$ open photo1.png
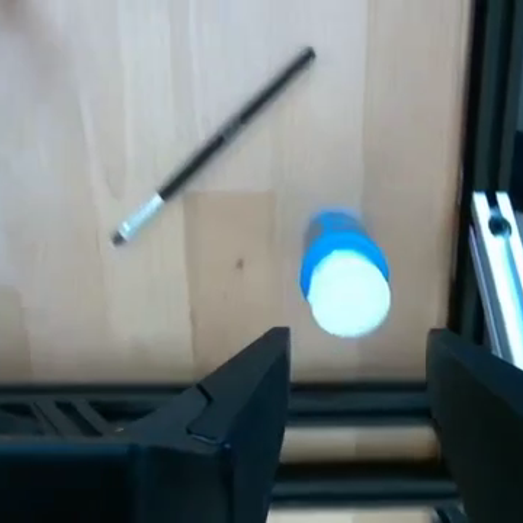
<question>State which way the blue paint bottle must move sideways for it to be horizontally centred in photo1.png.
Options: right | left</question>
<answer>left</answer>
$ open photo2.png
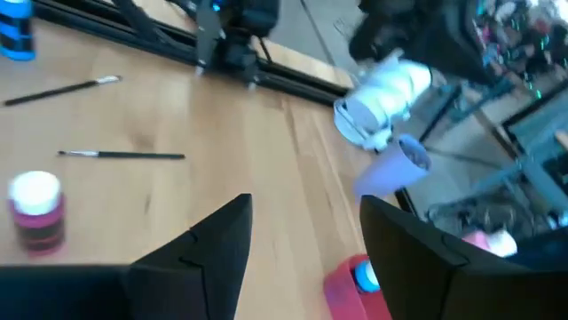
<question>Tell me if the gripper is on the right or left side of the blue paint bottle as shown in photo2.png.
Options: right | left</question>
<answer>right</answer>
